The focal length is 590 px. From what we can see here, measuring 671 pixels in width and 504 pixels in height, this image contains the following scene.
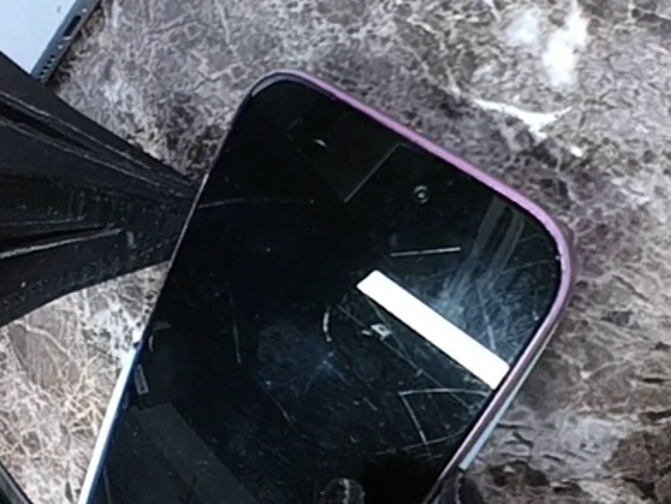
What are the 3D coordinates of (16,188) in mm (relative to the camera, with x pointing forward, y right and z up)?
(92, -55, 10)

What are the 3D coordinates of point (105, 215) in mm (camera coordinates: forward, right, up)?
(110, -45, 6)

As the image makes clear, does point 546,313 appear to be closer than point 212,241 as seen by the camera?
Yes

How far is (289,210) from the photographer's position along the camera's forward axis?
10.5 centimetres

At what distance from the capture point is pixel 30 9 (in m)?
0.165

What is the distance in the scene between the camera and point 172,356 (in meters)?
0.120

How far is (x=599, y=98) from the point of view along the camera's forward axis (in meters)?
0.098

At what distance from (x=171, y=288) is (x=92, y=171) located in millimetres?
30

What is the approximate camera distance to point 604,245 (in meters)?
0.099

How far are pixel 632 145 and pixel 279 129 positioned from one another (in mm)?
65

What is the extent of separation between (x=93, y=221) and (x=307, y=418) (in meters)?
0.055

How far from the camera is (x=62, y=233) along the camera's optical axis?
4.70 inches

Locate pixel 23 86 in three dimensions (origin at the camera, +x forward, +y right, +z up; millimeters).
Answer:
(102, -62, 31)

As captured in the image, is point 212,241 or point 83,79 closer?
point 212,241

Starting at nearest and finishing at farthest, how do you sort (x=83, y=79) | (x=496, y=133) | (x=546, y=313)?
(x=546, y=313) < (x=496, y=133) < (x=83, y=79)

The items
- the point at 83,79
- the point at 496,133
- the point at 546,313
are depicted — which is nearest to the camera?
the point at 546,313

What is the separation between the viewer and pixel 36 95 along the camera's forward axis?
10.3 cm

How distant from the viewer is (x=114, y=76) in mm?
154

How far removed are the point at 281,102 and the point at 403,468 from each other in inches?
2.69

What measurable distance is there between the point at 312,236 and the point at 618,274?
0.055 meters

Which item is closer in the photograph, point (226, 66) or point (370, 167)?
point (370, 167)

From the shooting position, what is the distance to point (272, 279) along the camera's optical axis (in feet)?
0.350
